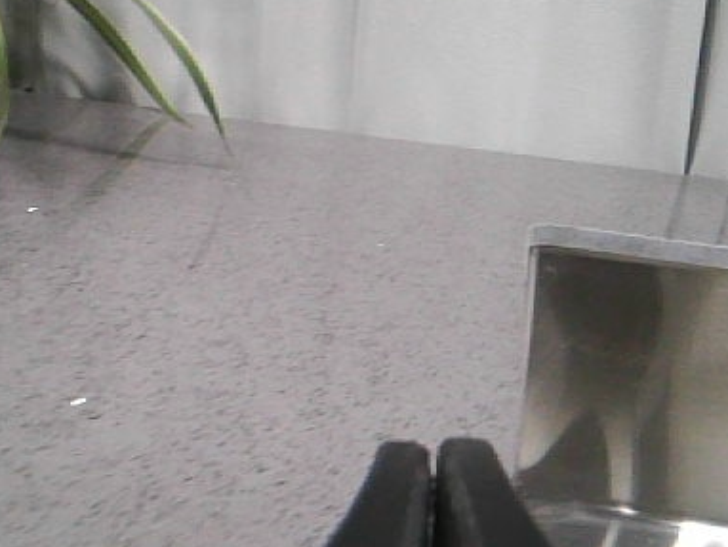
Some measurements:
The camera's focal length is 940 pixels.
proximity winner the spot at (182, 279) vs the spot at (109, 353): spot at (109, 353)
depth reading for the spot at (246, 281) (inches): 18.9
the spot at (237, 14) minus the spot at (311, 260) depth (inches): 10.1
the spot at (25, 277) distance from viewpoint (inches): 18.1
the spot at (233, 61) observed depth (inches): 31.0
